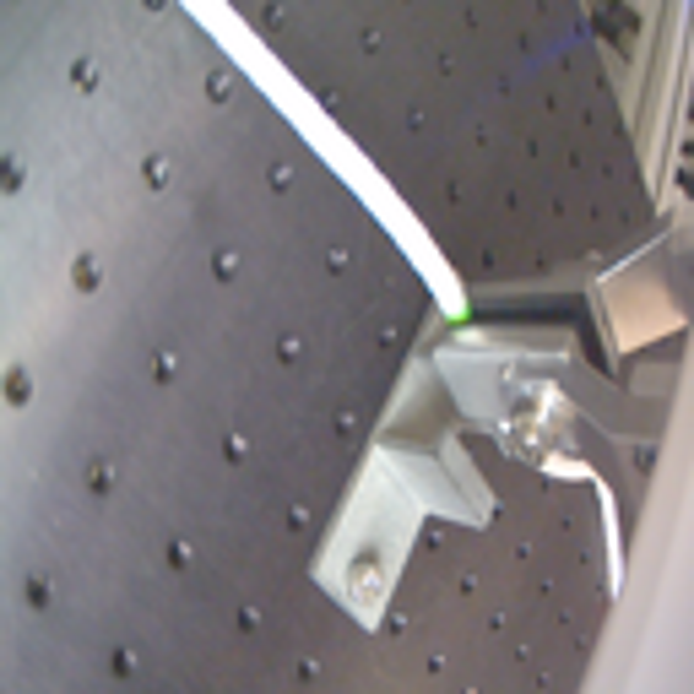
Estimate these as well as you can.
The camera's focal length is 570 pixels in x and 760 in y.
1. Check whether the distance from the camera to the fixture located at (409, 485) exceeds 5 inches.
yes
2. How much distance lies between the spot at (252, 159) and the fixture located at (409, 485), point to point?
3.4 inches
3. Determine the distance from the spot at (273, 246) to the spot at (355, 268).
1.1 inches
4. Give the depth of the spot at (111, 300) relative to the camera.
4.9 inches
